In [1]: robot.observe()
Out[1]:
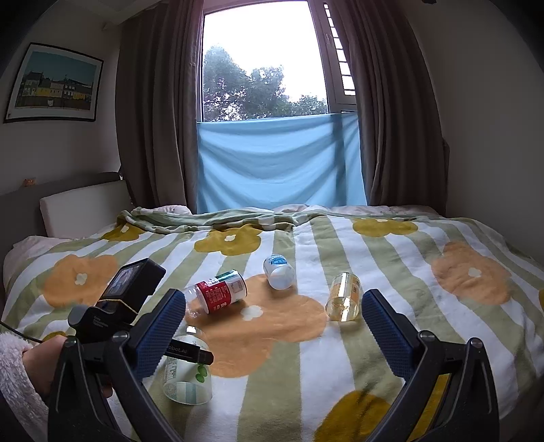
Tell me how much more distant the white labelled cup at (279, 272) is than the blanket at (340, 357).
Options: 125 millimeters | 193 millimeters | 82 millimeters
193 millimeters
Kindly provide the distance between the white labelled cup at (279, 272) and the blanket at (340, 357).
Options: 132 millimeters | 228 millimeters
228 millimeters
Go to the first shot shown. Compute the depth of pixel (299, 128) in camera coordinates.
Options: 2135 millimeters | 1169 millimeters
1169 millimeters
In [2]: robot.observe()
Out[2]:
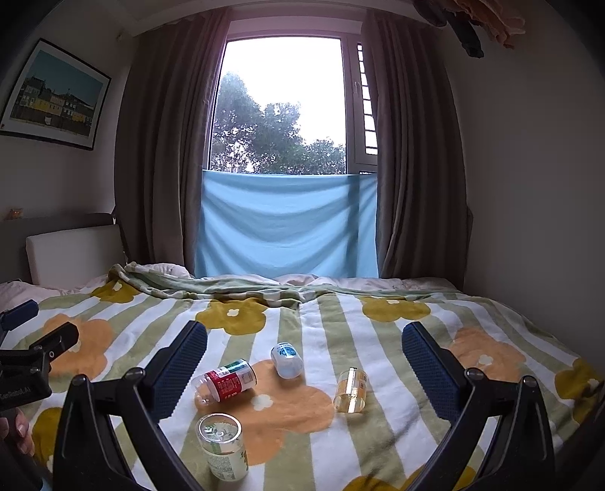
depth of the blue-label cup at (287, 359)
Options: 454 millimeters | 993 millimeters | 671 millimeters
454 millimeters
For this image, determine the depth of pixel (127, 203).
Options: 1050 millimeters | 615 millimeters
1050 millimeters
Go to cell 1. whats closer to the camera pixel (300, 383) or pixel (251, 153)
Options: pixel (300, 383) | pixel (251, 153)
pixel (300, 383)
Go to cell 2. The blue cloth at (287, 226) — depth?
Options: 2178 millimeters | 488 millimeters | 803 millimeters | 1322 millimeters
1322 millimeters
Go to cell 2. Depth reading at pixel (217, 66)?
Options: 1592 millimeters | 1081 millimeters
1081 millimeters
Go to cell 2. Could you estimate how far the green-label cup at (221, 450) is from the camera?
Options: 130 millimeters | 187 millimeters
187 millimeters
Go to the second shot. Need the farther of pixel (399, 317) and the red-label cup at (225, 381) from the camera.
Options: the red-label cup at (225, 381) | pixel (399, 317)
pixel (399, 317)
